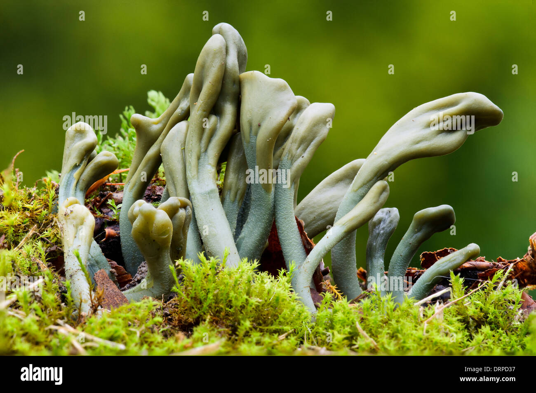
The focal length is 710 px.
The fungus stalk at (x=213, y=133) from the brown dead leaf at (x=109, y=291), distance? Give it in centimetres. 3.5 cm.
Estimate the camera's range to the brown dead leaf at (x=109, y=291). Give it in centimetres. 11.5 cm.
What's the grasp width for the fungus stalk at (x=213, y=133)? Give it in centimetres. 0.8 cm.
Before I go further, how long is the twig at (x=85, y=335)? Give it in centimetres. 1.1 cm.
